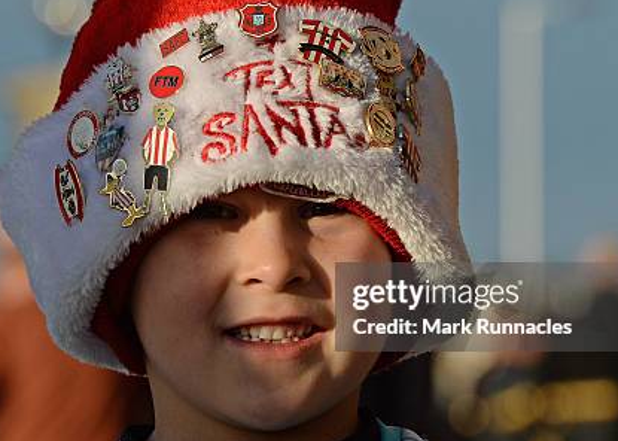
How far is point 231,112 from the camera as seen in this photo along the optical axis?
2227 millimetres

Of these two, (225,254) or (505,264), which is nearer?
(225,254)

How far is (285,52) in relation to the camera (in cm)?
225

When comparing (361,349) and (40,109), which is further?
(40,109)

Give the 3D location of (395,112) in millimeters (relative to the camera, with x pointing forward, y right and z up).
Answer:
(2290, 104, 131)

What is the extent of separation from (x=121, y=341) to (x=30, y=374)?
2.66 meters

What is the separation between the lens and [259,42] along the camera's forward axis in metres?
2.25

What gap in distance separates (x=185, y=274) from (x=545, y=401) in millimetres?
5166

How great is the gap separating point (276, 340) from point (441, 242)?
0.26 metres

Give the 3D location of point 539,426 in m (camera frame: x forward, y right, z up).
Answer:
(7.36, 0.89, -0.80)

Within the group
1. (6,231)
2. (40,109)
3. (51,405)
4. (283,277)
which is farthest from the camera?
(40,109)

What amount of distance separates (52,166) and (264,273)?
15.9 inches

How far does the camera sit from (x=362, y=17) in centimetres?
231

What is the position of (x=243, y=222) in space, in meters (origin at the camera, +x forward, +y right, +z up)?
(2.20, -0.08, 0.00)

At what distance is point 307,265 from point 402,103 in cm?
27

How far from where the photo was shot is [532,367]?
6.98 metres

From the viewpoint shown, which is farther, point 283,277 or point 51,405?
point 51,405

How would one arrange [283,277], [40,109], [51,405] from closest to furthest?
1. [283,277]
2. [51,405]
3. [40,109]

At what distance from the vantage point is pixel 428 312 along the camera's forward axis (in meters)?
2.36

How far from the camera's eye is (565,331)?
346 cm

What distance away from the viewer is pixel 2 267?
5.11 metres

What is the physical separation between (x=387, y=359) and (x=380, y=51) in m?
0.39

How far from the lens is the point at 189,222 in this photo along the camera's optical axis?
2231 millimetres
